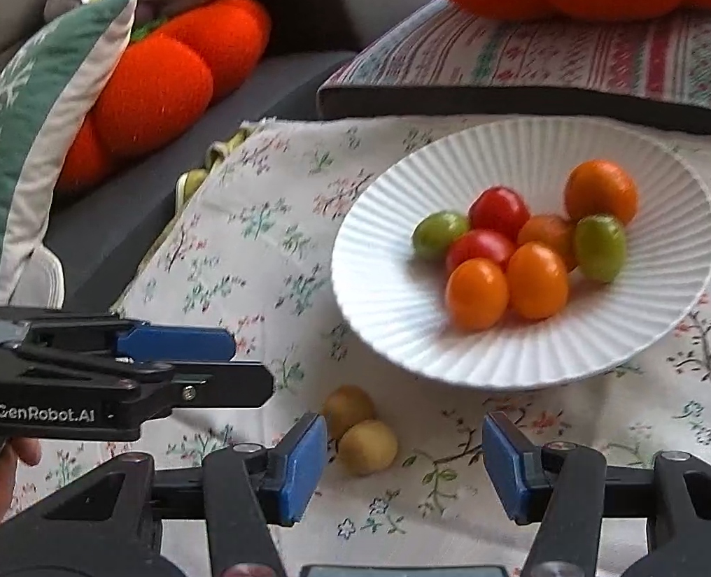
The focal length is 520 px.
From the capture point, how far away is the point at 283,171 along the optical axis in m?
0.463

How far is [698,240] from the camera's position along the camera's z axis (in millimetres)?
216

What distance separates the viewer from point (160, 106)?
1.667 feet

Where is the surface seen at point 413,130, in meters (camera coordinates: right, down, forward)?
(0.049, -0.138, 0.437)

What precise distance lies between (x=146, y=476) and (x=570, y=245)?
0.776ft

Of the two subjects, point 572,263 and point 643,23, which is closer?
point 572,263

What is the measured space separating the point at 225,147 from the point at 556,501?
1.665 feet

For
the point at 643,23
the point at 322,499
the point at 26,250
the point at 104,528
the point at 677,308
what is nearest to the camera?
the point at 104,528

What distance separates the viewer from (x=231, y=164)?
487mm

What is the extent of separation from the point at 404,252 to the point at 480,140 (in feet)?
0.341

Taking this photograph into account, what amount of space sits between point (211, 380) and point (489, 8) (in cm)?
39.7

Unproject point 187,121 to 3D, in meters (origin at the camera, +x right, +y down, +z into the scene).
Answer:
(-0.190, -0.186, 0.540)

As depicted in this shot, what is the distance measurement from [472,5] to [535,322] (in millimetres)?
324

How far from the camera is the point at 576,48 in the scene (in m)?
0.369

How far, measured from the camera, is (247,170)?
0.476 metres

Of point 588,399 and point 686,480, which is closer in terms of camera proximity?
point 686,480

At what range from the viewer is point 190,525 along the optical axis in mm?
254

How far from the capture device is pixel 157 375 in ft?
0.585

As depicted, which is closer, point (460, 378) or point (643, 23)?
point (460, 378)

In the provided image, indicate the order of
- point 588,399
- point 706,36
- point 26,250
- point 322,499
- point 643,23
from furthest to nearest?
point 26,250 → point 643,23 → point 706,36 → point 322,499 → point 588,399

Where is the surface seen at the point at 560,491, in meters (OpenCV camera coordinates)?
(0.032, 0.033, 0.074)

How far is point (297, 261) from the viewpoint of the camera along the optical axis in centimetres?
38.3

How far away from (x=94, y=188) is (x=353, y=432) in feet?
1.587
